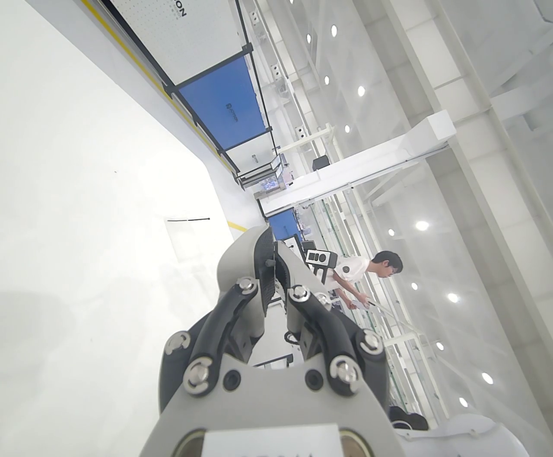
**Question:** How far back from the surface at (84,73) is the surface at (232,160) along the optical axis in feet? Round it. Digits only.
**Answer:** 9

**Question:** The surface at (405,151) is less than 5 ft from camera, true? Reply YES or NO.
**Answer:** NO

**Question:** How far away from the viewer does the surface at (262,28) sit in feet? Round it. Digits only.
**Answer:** 15

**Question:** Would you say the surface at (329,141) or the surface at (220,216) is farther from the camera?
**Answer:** surface at (329,141)

